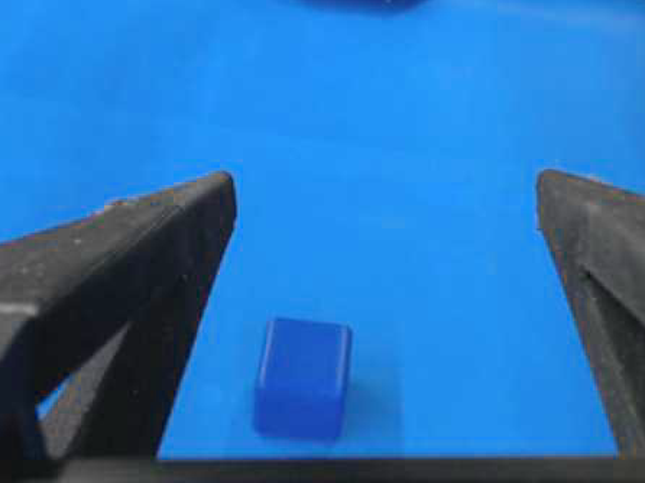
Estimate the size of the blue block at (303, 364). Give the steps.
Real size ≈ 5.1 cm
Edge pixels: (296, 437), (308, 322)
Size in pixels = √((308 − 296)² + (437 − 322)²) = 116 px
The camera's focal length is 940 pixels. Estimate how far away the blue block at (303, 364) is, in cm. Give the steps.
Depth = focal length × real size / size in pixels = 940 × 5.1 / 116 = 41.3 cm
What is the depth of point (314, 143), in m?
0.593
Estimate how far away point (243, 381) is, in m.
0.447
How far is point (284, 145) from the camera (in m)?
0.587
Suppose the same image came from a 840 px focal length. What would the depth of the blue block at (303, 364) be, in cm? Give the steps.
Depth = focal length × real size / size in pixels = 840 × 5.1 / 116 = 36.9 cm
